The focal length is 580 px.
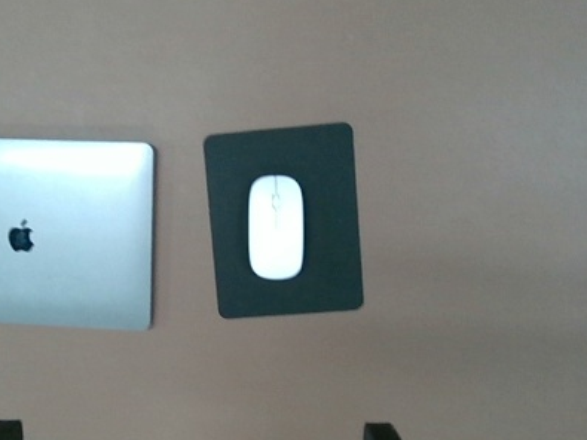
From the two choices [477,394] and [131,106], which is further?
[477,394]

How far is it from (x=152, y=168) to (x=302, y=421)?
338mm

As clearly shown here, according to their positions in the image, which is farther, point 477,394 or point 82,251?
point 477,394

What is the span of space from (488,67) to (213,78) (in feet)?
0.972

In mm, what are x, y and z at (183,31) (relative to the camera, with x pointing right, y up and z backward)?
(-121, 207, -628)

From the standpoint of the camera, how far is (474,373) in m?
0.673

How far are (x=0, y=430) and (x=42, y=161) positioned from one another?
54.2 centimetres

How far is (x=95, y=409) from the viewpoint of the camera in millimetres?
656

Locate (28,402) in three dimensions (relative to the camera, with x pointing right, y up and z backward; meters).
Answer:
(-0.316, -0.218, -0.650)

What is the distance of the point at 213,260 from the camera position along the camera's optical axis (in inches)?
25.55

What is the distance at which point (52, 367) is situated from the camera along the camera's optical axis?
0.649 metres

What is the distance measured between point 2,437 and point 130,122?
53.7 cm

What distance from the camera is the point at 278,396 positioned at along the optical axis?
66.5 centimetres

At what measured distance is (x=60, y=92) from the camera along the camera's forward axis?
2.052 ft

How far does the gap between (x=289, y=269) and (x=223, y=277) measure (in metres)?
0.076

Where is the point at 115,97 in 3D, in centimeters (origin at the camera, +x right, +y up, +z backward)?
(-20.0, 13.7, -62.9)

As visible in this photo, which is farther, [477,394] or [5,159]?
[477,394]

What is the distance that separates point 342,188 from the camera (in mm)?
648

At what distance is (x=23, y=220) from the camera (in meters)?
0.623

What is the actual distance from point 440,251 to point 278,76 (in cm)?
26.4

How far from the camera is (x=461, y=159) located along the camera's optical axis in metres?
0.653
